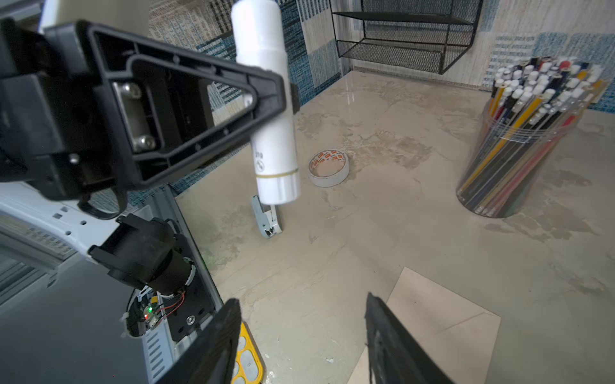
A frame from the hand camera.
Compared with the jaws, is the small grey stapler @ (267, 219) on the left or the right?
left
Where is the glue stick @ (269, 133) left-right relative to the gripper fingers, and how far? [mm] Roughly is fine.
16 mm to the left
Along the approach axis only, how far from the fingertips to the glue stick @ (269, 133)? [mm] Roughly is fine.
47 mm
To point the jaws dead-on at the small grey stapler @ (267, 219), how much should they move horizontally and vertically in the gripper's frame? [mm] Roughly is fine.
64 mm to the left, 143 mm down
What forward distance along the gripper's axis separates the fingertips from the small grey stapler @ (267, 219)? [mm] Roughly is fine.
278 mm
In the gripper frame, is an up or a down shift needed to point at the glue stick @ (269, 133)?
up
